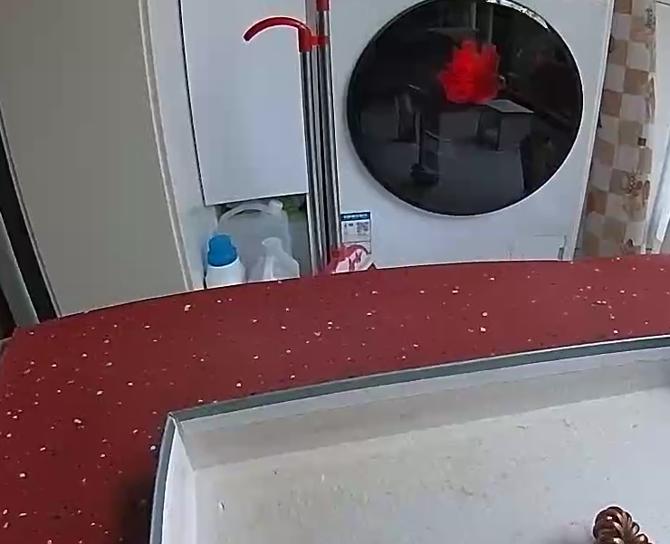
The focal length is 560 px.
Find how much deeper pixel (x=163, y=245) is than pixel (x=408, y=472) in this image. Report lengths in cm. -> 68 cm.
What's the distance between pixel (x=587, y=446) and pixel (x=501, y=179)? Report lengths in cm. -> 104 cm.
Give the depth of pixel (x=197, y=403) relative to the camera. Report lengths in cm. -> 29 cm.
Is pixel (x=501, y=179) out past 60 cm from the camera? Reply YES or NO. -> YES.
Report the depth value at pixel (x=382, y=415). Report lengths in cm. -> 24 cm.
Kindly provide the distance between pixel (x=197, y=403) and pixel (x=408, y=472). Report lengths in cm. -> 12 cm.
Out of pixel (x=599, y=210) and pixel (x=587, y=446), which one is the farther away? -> Pixel (x=599, y=210).
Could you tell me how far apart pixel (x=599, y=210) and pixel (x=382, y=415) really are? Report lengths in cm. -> 126 cm.
